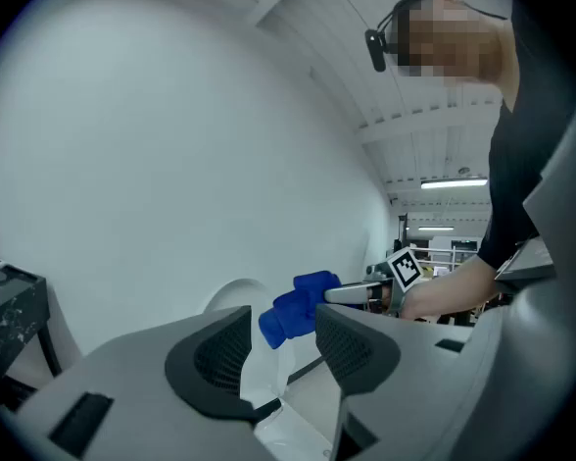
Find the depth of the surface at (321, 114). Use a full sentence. The depth of the surface at (321, 114) is 89.6 cm.
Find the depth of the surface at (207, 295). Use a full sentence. The depth of the surface at (207, 295) is 39.8 cm.
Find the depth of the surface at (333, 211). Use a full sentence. The depth of the surface at (333, 211) is 89.2 cm.
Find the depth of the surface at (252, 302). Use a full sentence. The depth of the surface at (252, 302) is 49.7 cm.
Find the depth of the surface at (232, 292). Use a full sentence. The depth of the surface at (232, 292) is 45.3 cm.
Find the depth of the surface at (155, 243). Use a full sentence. The depth of the surface at (155, 243) is 31.8 cm.
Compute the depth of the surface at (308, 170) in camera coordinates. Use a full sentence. The depth of the surface at (308, 170) is 74.6 cm.
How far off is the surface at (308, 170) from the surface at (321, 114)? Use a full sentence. The straight-line distance between the surface at (321, 114) and the surface at (308, 170) is 55.6 cm.
